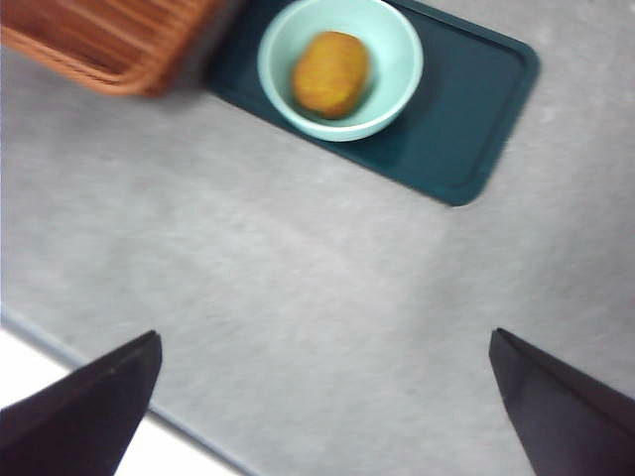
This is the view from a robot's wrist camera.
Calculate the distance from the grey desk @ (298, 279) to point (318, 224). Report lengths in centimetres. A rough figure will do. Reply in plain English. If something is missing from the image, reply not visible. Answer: It's about 5 centimetres.
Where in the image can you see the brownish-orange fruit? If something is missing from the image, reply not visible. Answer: (330, 73)
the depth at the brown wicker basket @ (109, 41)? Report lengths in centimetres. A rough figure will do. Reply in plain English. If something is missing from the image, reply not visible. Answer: Estimated at 42 centimetres.
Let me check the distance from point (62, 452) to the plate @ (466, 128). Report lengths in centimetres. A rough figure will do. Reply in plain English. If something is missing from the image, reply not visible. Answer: 37 centimetres
